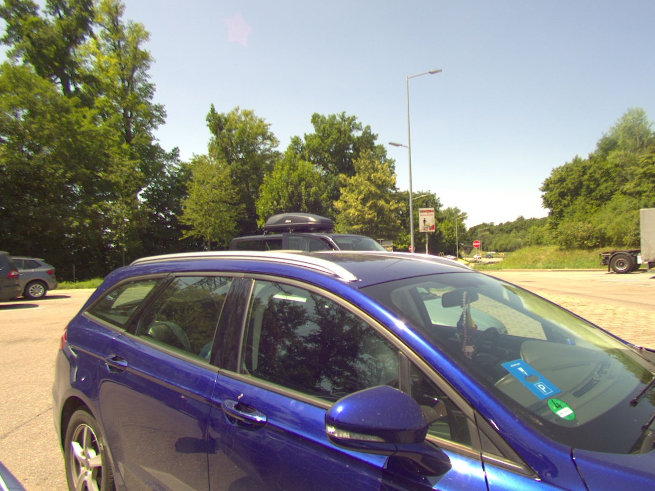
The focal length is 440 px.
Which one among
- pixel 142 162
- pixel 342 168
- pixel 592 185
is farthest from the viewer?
pixel 342 168

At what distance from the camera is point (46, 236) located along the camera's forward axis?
92.1ft

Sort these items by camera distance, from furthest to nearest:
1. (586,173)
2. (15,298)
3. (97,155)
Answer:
(586,173), (97,155), (15,298)

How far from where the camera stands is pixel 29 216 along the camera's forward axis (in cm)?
2430

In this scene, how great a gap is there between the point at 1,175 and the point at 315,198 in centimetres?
2071

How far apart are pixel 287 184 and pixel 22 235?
57.8ft

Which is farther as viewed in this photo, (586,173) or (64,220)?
(586,173)

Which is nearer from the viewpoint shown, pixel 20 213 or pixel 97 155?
pixel 20 213

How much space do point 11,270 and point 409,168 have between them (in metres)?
20.5

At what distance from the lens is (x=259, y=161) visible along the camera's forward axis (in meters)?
51.2

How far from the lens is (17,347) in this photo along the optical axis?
298 inches

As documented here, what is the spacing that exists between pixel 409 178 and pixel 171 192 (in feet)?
73.4

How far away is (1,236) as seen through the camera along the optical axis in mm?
25715

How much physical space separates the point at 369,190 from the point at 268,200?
13.3m

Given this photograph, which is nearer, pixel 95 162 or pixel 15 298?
pixel 15 298

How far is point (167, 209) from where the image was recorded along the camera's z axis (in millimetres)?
37897

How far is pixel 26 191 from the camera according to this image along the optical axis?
2627cm

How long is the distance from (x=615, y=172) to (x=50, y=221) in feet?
167

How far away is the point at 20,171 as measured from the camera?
24.6m

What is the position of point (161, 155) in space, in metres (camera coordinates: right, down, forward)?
(-16.02, -8.47, 43.65)

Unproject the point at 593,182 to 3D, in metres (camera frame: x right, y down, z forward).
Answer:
(27.14, -6.25, 44.04)

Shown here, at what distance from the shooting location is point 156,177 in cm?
4074

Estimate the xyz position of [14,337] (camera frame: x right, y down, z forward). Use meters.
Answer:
(-5.81, 1.67, 8.42)
